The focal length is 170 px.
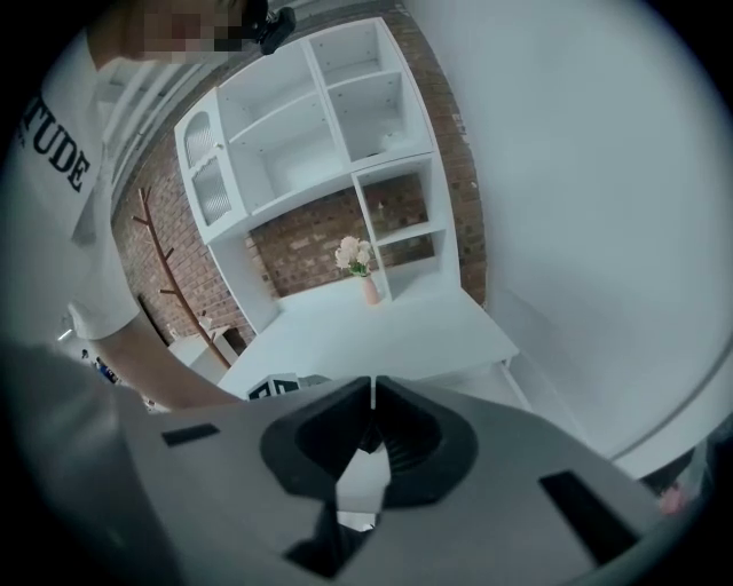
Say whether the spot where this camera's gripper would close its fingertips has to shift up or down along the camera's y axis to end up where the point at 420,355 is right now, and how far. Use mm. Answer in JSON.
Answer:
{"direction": "down", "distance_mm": 116}

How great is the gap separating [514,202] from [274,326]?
126.0cm

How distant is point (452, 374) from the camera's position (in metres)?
0.371

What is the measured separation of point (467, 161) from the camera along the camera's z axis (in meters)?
0.697

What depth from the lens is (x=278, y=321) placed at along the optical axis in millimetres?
870

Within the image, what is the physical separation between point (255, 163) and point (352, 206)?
504 mm

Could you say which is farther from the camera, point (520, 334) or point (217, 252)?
point (520, 334)

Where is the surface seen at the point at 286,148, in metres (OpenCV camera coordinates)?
(-0.399, -0.673, 0.620)

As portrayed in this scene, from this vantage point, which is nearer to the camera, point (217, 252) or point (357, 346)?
point (357, 346)

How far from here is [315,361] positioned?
1.724 ft

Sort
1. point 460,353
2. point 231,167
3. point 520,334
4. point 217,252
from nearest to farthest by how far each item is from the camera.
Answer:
1. point 460,353
2. point 231,167
3. point 217,252
4. point 520,334

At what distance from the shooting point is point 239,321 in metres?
1.142

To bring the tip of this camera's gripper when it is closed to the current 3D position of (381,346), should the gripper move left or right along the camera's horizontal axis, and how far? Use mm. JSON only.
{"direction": "right", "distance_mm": 36}

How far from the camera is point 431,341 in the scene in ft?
1.537

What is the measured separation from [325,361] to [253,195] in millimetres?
698

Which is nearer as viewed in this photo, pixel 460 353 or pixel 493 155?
pixel 460 353

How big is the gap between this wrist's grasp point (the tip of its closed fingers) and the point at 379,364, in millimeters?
374

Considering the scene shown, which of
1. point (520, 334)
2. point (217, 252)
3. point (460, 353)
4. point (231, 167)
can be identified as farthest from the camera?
point (520, 334)

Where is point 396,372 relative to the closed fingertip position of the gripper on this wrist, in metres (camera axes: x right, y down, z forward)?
(0.068, 0.150, 0.305)

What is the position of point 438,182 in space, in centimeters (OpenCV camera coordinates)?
(22.2, -37.3, 51.0)

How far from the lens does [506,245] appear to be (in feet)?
2.280

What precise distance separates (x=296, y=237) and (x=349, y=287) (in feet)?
1.347

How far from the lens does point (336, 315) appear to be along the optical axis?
75.2 centimetres

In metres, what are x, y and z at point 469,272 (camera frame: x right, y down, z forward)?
(0.575, -0.115, 0.953)

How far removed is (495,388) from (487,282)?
2.551ft

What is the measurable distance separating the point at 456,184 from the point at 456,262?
1.553 ft

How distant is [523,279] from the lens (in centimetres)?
63.0
